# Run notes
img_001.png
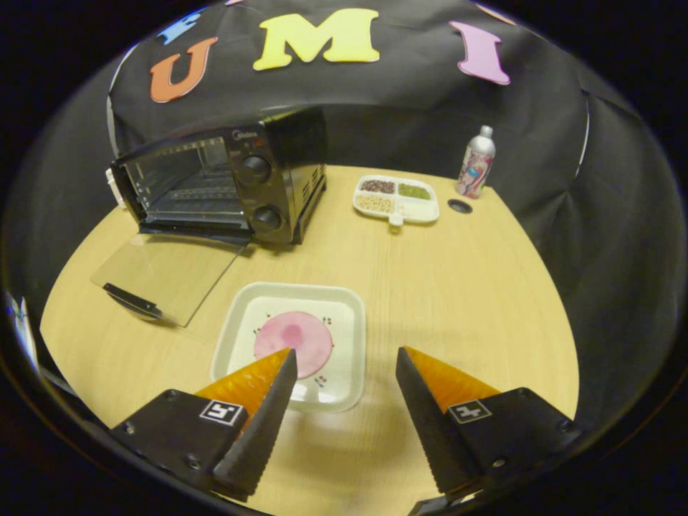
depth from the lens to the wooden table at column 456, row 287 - 11 inches
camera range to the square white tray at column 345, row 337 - 9 inches
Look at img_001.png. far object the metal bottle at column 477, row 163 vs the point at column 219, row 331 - the metal bottle at column 477, row 163
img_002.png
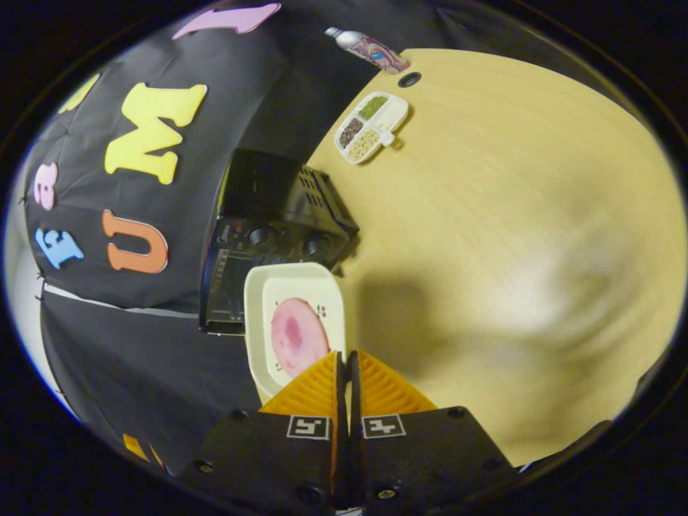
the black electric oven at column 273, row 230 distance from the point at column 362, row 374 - 8 inches
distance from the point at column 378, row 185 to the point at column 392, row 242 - 4 inches
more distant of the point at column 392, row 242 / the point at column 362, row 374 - the point at column 392, row 242
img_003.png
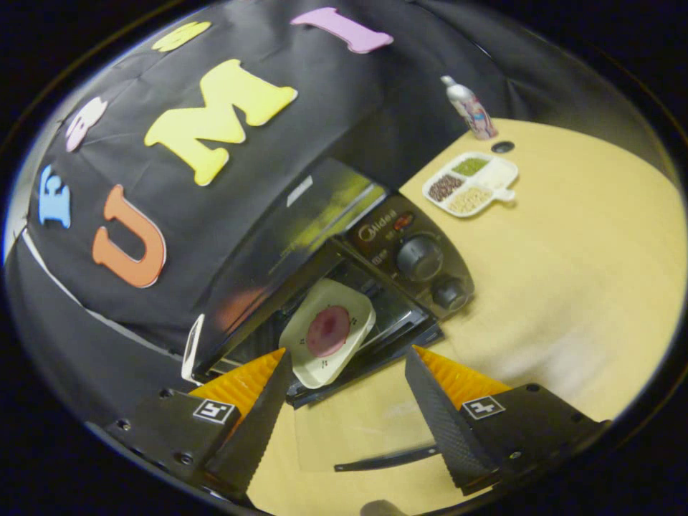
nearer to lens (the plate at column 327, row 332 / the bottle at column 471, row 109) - the plate
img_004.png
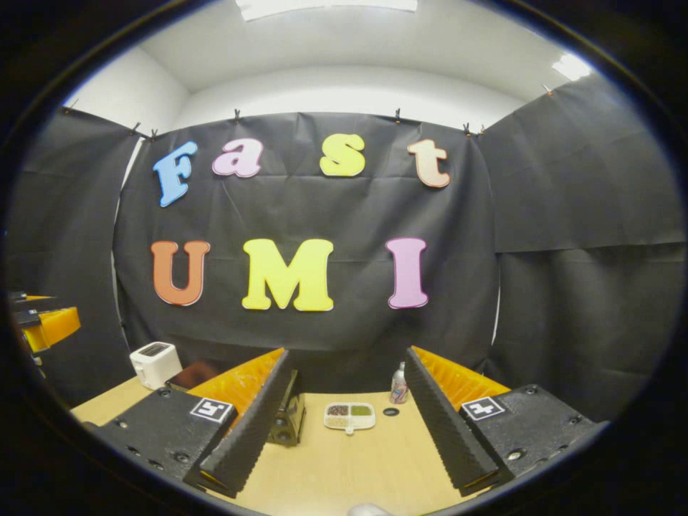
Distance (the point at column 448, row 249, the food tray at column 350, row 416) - 32 inches
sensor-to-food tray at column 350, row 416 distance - 22 inches
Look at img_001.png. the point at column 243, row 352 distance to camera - 8 inches
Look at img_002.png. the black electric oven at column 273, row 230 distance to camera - 10 inches
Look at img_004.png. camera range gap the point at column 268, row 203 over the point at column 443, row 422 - 33 inches
